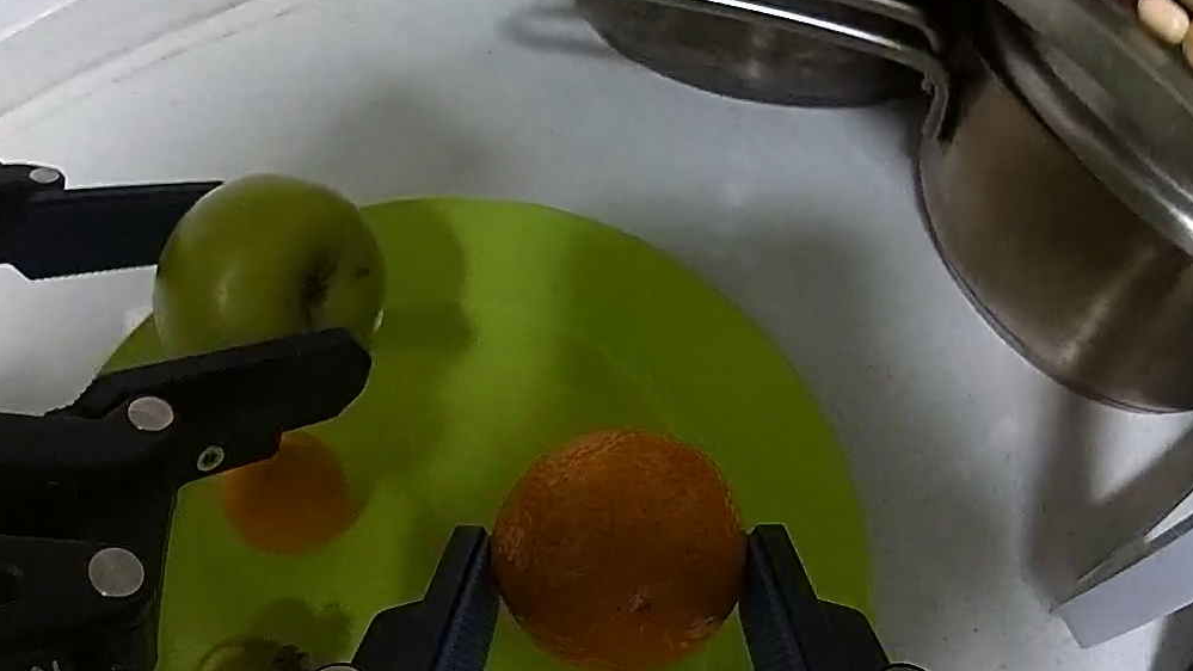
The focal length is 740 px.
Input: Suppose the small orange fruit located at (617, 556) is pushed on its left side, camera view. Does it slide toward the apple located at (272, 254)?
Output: no
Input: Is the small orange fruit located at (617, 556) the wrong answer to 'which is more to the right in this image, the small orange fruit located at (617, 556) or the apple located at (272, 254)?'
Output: no
